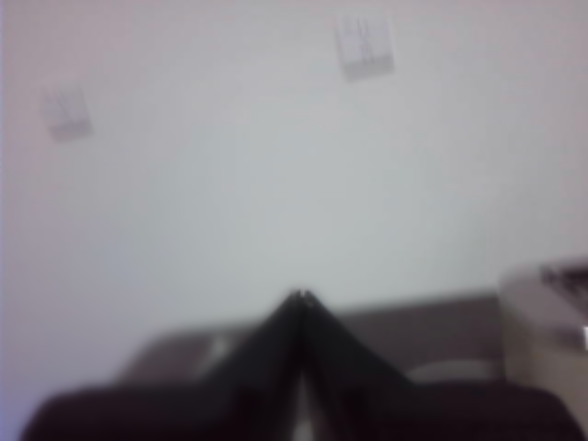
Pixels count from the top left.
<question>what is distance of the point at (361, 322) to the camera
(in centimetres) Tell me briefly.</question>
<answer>Estimated at 82.6cm.</answer>
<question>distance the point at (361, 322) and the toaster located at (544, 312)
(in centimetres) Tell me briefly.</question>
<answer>Around 47.5cm.</answer>
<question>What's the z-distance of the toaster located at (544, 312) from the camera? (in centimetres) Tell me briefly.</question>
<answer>37.6cm or so.</answer>
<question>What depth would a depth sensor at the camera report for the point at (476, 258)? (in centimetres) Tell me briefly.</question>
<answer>About 78.8cm.</answer>
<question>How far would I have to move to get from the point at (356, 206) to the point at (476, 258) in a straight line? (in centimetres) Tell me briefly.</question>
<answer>Around 24.3cm.</answer>
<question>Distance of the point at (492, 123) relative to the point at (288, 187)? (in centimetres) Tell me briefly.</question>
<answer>Around 38.0cm.</answer>
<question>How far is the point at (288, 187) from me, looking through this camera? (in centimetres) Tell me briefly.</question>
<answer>I'd estimate 80.9cm.</answer>
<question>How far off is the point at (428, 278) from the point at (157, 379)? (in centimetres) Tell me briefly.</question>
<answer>I get 54.3cm.</answer>
